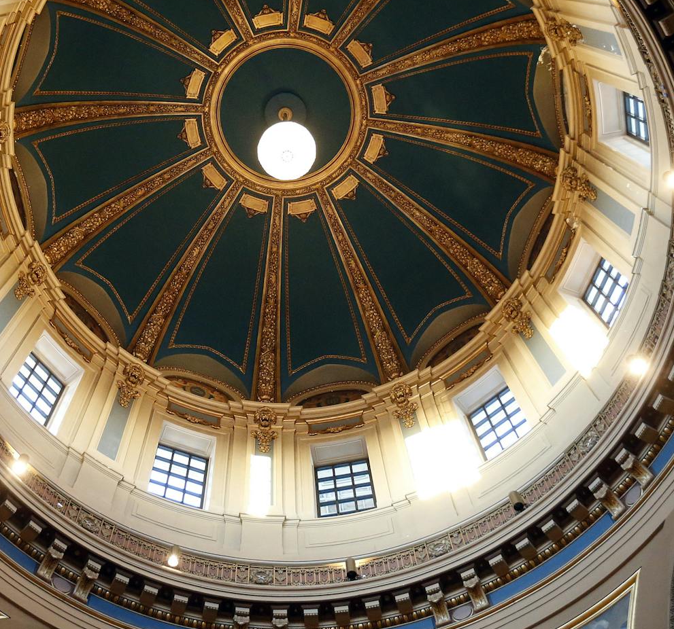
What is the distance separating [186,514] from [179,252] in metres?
11.3

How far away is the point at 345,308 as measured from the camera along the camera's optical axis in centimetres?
2868

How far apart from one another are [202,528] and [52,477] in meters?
3.42

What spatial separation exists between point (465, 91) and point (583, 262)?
8.22m

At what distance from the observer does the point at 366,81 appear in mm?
29437

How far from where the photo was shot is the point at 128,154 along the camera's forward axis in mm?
28578

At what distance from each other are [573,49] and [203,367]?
13312mm

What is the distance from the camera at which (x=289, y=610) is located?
1724 cm

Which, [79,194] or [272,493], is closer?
[272,493]

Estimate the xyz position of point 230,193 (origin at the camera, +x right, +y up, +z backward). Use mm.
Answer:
(-3603, 4093, -30379)

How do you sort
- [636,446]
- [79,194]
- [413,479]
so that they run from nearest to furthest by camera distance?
[636,446]
[413,479]
[79,194]

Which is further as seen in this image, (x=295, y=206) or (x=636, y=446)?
(x=295, y=206)

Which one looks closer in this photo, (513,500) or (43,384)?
(513,500)

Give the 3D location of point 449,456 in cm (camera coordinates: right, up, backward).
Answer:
(261, -331, -2135)

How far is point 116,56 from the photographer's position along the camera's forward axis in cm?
2714

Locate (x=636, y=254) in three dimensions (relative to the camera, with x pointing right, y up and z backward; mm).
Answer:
(6080, 1228, -18707)

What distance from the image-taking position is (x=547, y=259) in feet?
79.2

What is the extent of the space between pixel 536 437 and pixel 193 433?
893 cm

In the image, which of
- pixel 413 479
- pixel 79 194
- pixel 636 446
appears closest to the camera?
pixel 636 446

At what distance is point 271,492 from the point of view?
71.3ft

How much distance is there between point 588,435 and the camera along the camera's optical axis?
1749 cm

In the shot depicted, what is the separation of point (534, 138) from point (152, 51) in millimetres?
11962

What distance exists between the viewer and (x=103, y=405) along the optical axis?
22.2 metres
